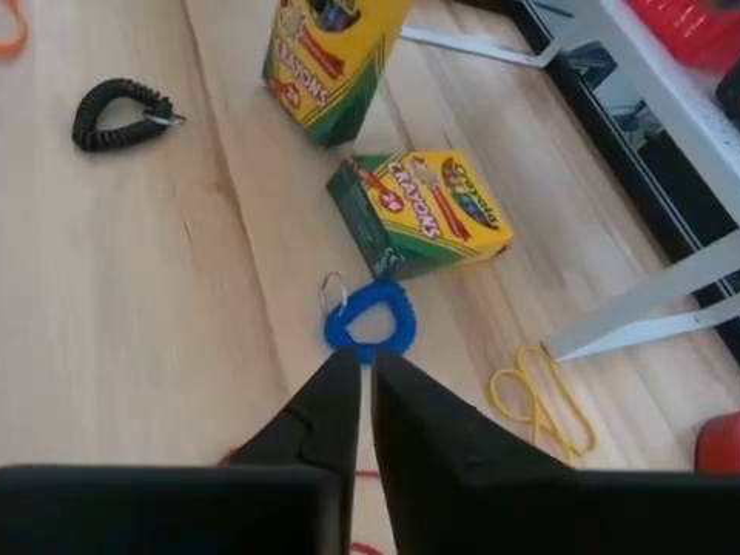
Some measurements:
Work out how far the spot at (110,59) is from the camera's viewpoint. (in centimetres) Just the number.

27.4

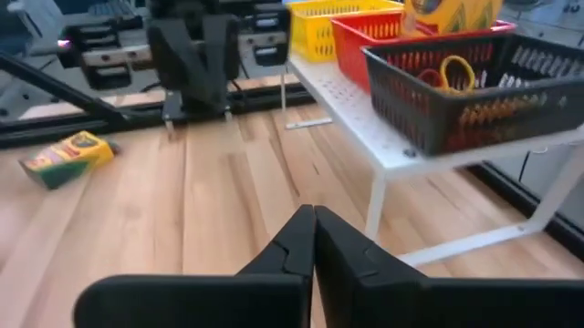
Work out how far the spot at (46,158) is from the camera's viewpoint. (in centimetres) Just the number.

42.1

